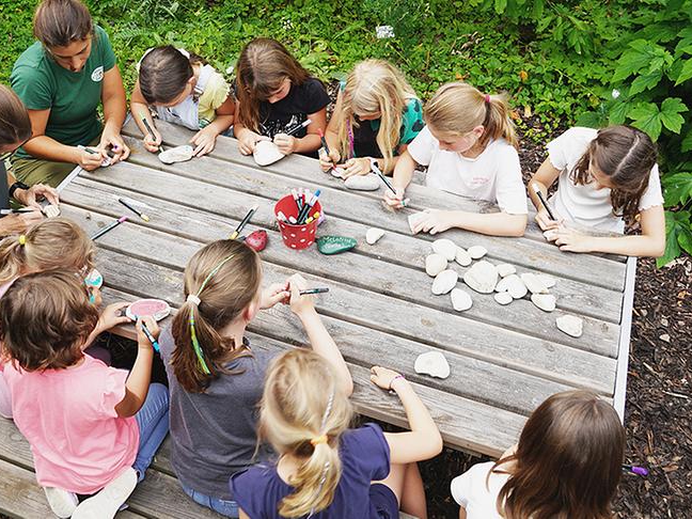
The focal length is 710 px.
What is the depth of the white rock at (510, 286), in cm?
252.7
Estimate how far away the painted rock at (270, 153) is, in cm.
314.3
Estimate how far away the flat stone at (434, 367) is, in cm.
228.9
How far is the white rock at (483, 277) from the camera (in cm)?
254.9
